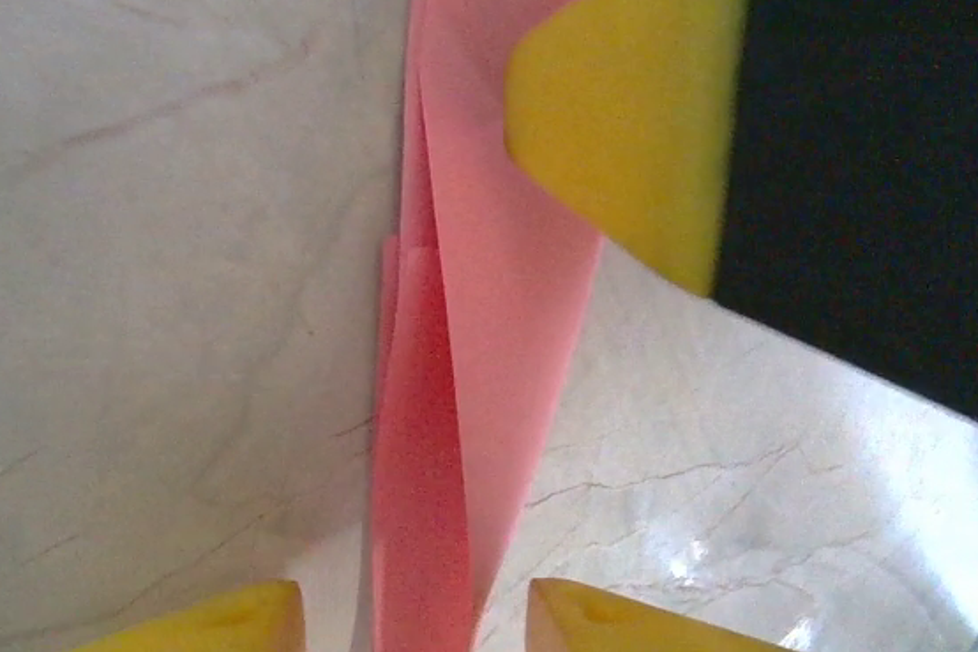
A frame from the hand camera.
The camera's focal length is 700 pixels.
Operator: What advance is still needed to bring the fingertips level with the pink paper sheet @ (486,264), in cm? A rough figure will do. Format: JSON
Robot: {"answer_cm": 3}
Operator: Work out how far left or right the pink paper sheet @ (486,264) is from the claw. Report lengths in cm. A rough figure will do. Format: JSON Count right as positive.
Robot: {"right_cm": 1}
